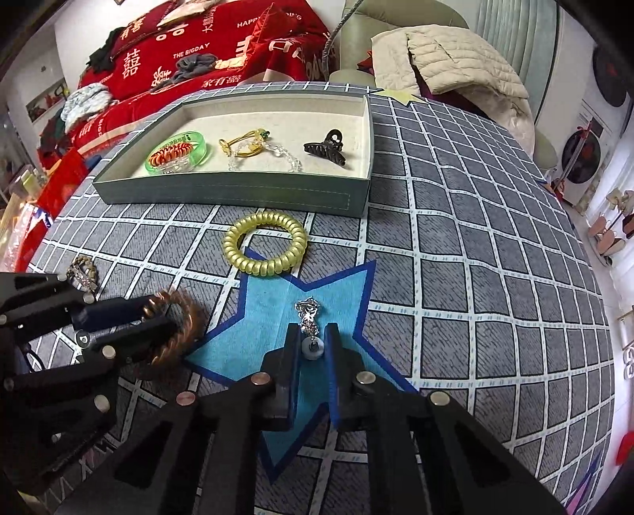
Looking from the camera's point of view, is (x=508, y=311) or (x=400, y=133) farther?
(x=400, y=133)

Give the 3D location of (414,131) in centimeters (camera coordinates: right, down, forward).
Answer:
(14.0, -18.7, 26.7)

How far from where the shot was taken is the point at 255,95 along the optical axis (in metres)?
0.278

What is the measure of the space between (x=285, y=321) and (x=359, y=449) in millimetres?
82

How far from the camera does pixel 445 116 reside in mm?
317

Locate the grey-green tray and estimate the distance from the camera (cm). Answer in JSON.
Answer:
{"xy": [238, 196], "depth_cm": 17.7}

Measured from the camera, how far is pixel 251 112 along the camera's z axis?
0.299 metres

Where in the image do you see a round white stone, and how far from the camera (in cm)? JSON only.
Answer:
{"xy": [311, 347], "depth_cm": 12.5}

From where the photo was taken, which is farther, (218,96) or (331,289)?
(218,96)

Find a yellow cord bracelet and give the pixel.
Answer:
[246, 145]

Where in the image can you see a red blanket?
(190,52)

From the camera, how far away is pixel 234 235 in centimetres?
16.3

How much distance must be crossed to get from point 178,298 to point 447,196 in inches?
9.15

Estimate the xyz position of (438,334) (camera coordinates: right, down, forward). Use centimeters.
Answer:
(7.6, 3.8, 12.7)

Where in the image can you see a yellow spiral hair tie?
[264, 248]

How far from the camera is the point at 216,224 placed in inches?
6.95

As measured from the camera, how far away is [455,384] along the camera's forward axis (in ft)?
0.362

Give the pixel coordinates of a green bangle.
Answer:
(178, 153)

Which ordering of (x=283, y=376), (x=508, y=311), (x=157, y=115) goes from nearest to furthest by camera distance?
1. (x=283, y=376)
2. (x=508, y=311)
3. (x=157, y=115)

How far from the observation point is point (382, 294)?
0.142 metres

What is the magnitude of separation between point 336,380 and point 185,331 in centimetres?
9.1

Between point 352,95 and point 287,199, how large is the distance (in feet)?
0.703

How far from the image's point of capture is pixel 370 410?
0.225ft
